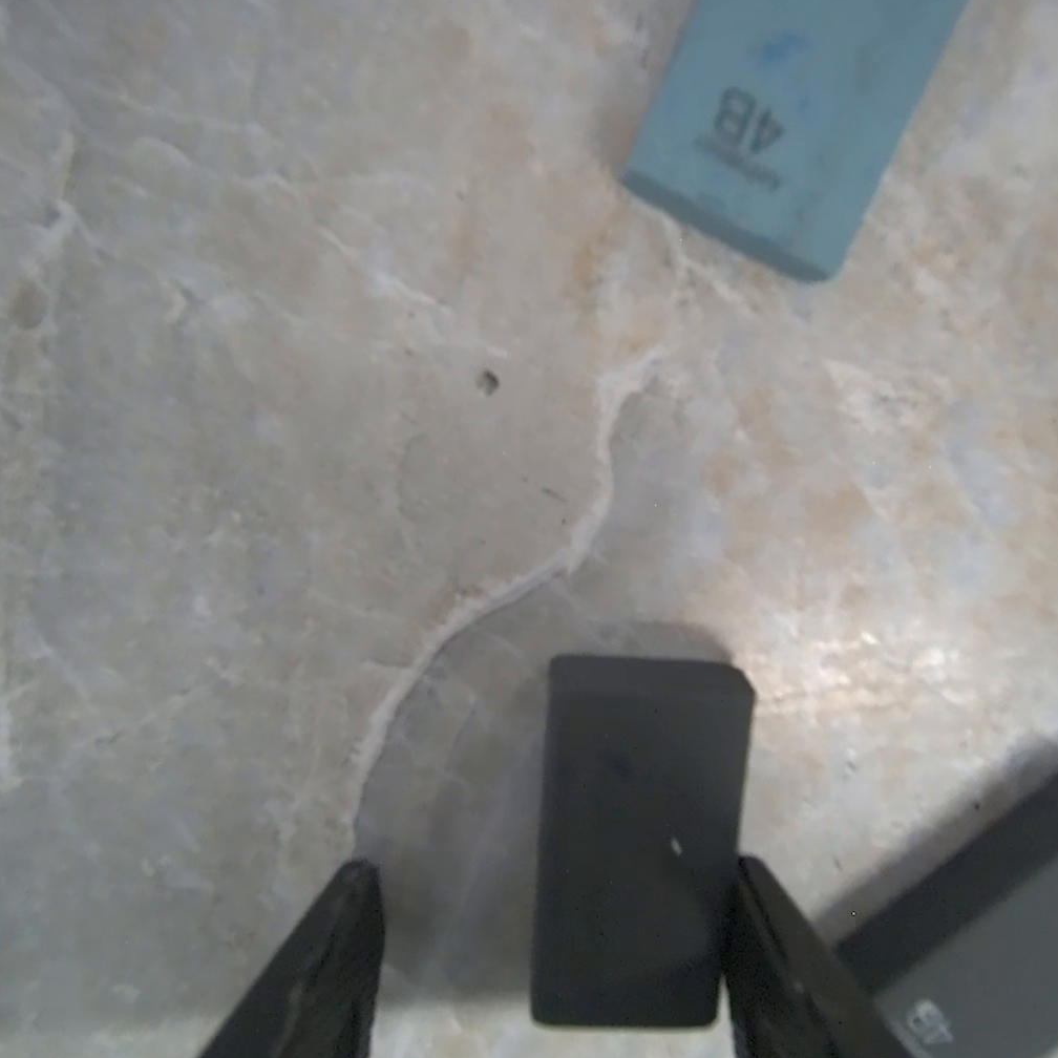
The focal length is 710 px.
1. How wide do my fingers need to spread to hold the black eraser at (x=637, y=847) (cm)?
2.4 cm
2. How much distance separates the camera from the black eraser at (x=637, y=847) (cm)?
8.5 cm
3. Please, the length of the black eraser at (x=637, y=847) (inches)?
1.8 in
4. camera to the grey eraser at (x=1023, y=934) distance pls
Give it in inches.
3.6 in
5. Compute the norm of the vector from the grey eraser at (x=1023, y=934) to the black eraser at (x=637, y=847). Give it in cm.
5.2 cm
